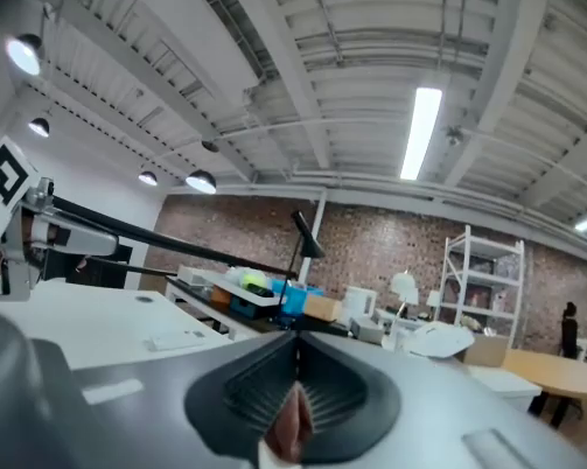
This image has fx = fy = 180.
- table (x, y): 173,341
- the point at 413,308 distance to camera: 2.09m
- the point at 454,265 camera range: 2.01m
